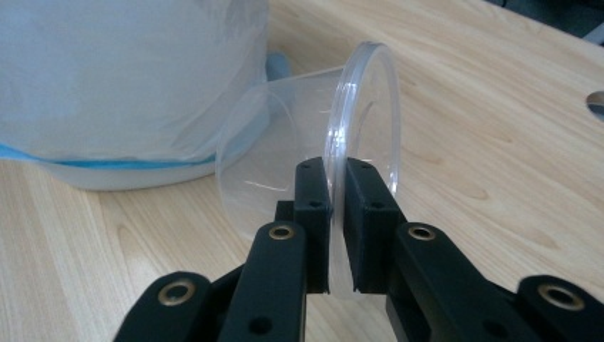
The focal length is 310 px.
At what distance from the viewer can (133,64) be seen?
11.2cm

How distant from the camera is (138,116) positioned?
13.6cm

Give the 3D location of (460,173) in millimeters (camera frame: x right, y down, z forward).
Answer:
(124, 2, 240)

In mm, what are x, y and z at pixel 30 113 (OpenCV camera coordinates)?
(-109, -23, 124)

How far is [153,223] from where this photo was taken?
22.6cm

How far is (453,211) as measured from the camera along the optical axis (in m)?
0.22

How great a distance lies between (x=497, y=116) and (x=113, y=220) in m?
0.33

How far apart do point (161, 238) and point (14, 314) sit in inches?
3.67

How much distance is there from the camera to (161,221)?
0.23 m

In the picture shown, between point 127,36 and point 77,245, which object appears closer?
point 127,36

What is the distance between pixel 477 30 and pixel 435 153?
0.658 ft

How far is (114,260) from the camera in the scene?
0.689ft

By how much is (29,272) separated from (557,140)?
0.41m

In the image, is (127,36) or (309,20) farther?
(309,20)

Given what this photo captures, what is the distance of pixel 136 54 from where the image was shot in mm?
109

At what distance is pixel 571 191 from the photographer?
22.6cm

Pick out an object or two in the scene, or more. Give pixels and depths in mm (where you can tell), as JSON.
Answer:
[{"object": "bagged bin", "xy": [128, 70], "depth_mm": 113}, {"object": "clear plastic cup", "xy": [356, 107]}]

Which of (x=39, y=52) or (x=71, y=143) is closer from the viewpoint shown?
(x=39, y=52)
